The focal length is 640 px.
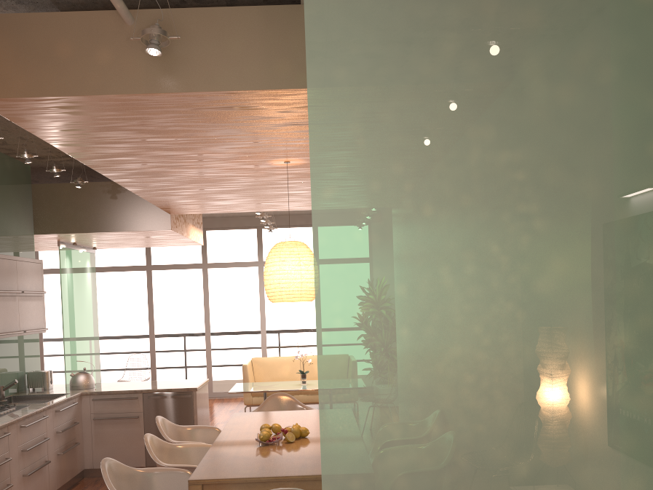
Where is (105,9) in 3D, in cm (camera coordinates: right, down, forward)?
(-120, -127, 365)

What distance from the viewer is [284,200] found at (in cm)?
667

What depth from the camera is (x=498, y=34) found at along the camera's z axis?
2.14m

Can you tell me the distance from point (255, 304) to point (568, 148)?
9.92 m

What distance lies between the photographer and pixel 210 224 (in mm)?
11775

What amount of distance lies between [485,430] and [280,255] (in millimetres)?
2764

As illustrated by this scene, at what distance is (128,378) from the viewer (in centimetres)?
1155

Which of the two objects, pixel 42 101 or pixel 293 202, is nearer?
pixel 42 101

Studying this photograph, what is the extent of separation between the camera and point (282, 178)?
5444mm

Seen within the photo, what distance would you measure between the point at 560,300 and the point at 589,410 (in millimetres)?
371

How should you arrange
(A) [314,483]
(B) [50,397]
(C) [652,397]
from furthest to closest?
(B) [50,397]
(A) [314,483]
(C) [652,397]

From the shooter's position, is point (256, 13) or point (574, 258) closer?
point (574, 258)

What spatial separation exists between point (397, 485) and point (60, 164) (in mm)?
6520

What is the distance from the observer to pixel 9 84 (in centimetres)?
316

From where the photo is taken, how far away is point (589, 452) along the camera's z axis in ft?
6.69

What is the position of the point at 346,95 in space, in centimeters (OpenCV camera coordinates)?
(7, -47, 212)

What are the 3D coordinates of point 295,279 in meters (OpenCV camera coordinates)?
(-0.22, 0.25, 4.57)

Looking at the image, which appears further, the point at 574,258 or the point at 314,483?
the point at 314,483

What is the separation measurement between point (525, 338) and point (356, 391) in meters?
0.57

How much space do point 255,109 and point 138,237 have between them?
5.04m

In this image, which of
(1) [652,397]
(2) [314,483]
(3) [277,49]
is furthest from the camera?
(2) [314,483]

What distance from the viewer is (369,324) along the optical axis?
206 cm

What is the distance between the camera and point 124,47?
3.19 metres
